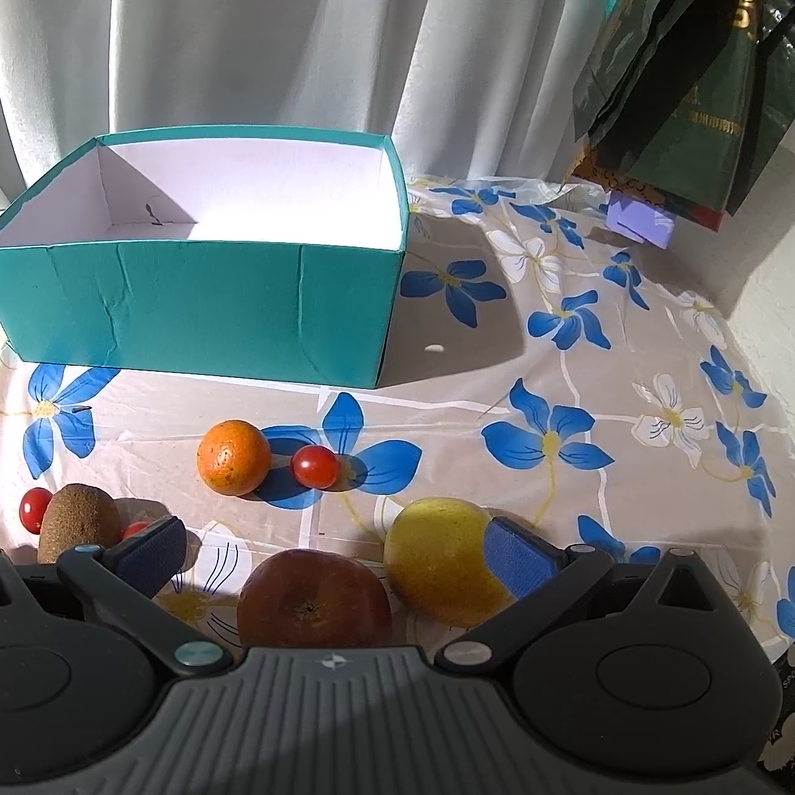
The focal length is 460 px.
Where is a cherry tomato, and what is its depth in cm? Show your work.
Position in the image: (315, 465)
Opposite edges: (290, 467), (340, 467)
Apparent size = 340 - 290 = 50 px
Actual size ≈ 2.8 cm
Distance from the camera = focal length × actual size / apparent size = 460 × 2.8 / 50 = 25.8 cm
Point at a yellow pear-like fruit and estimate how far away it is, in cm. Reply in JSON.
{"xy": [437, 572], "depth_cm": 19.6}
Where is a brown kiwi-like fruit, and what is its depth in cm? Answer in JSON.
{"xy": [81, 514], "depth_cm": 20.2}
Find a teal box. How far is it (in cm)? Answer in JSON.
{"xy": [247, 252], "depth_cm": 22.5}
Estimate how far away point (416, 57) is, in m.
0.41
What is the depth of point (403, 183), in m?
0.28
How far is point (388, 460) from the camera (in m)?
0.28
